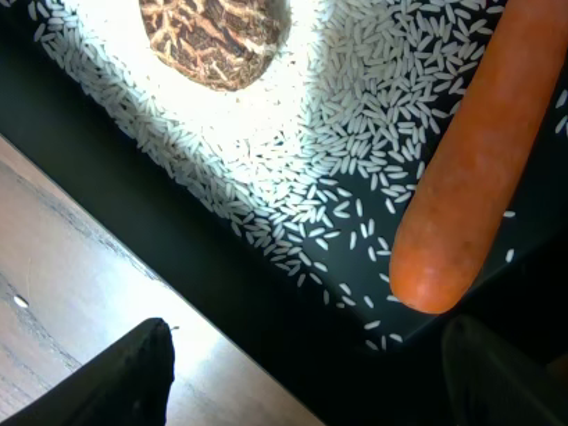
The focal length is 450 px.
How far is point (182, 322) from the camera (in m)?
0.19
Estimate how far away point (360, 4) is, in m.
0.15
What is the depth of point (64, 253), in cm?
18.4
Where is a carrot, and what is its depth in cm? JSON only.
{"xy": [449, 226], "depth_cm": 14.4}
